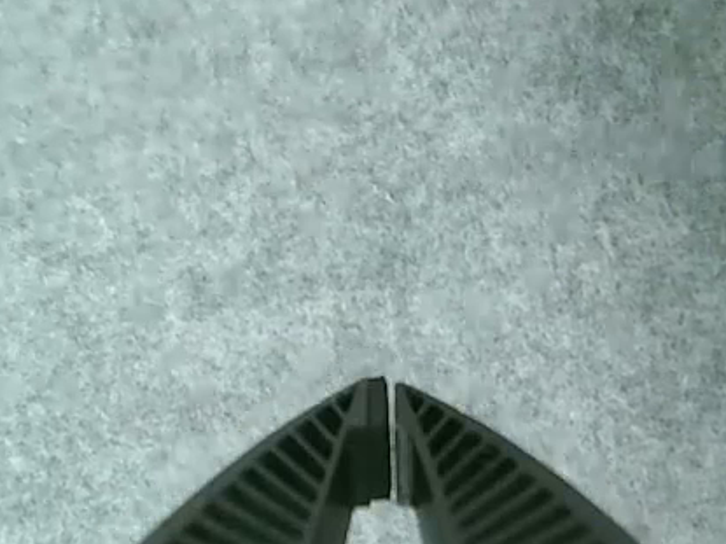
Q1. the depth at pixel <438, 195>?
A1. 27.7 cm

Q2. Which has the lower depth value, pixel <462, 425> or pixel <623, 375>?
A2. pixel <462, 425>

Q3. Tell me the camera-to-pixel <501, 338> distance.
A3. 27.2 cm

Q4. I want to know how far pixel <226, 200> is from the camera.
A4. 29.4 cm

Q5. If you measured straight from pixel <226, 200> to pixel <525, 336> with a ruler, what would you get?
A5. 11.9 cm

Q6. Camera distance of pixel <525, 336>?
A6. 27.0 cm

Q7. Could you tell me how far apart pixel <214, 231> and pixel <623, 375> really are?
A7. 15.5 cm

